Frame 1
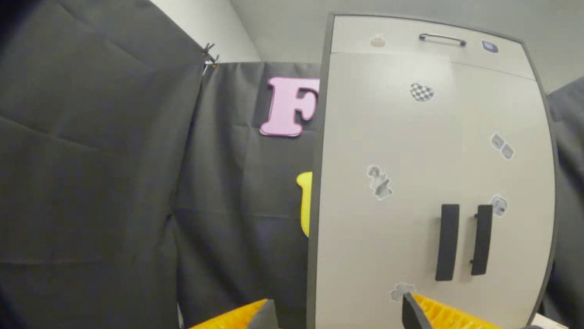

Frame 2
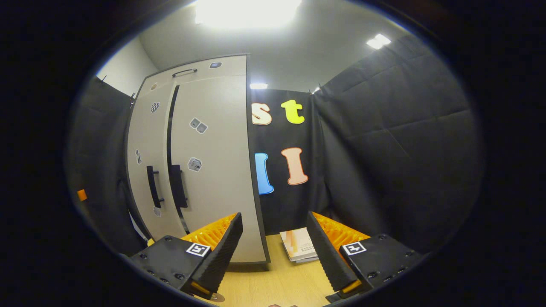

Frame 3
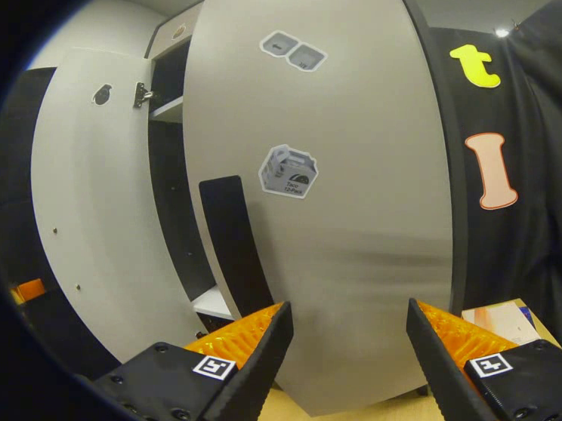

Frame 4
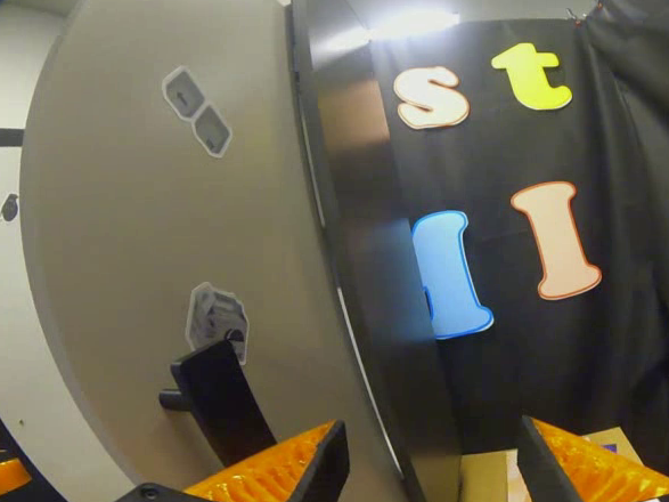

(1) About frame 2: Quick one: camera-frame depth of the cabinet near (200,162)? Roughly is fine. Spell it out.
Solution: thirty-five centimetres
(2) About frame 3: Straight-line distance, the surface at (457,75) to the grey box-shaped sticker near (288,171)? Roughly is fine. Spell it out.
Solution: ninety-two centimetres
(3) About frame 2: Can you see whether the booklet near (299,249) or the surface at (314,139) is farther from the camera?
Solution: the surface at (314,139)
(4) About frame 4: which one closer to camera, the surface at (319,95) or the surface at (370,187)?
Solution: the surface at (319,95)
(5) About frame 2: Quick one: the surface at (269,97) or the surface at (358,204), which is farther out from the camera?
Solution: the surface at (269,97)
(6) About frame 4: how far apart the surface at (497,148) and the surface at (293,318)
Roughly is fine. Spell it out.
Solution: seventy-nine centimetres
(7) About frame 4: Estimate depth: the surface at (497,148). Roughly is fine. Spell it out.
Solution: eighty-one centimetres
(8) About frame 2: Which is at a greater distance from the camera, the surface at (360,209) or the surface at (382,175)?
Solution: the surface at (360,209)
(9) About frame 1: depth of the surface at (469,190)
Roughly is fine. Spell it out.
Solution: thirty-eight centimetres
